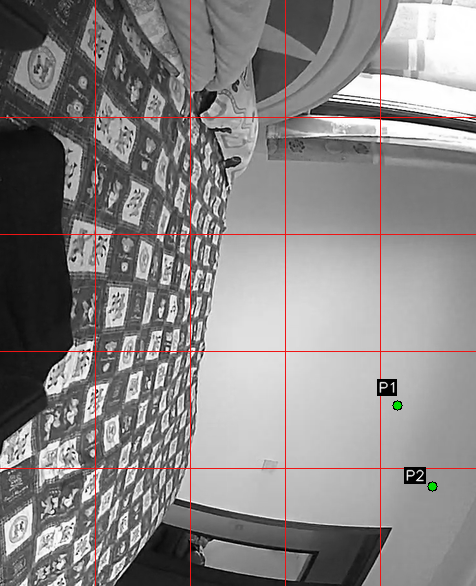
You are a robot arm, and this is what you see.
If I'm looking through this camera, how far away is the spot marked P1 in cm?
roughly 233 cm
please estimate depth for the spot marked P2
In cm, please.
roughly 230 cm
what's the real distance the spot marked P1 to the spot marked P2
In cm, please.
roughly 76 cm
